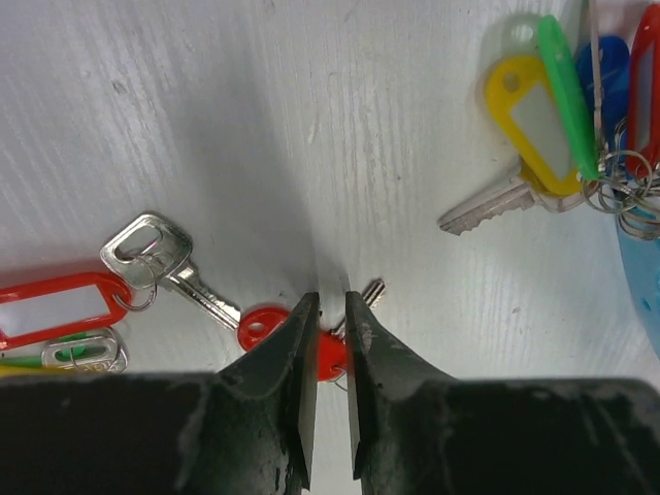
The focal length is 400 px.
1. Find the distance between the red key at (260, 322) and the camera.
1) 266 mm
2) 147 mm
2) 147 mm
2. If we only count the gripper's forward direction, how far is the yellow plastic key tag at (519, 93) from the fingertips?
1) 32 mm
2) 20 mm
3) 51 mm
1) 32 mm
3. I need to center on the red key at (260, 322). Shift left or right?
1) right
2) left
2) left
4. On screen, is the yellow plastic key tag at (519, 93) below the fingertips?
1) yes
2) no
2) no
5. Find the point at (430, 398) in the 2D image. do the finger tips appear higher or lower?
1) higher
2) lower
1) higher
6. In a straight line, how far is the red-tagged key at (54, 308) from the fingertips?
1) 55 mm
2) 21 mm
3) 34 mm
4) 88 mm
4) 88 mm
